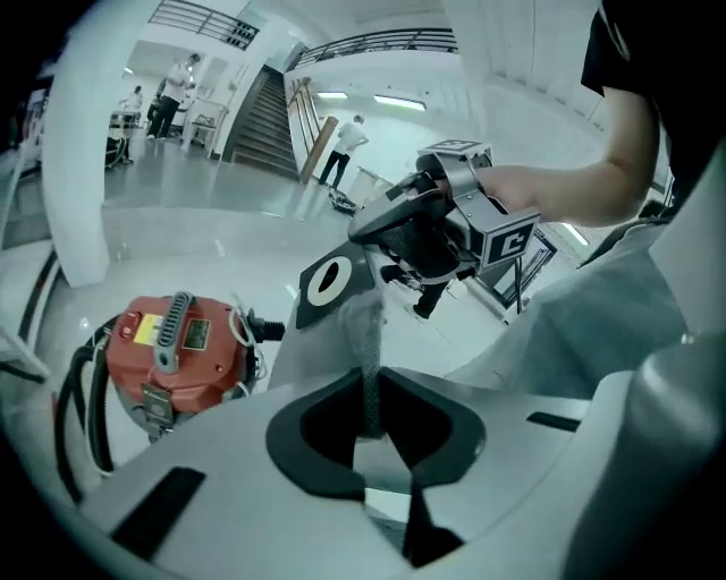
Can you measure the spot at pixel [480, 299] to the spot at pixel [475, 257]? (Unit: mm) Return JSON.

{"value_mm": 5514}

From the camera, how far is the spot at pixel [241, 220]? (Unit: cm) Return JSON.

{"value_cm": 90.7}

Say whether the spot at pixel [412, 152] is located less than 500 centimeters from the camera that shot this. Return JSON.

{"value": true}

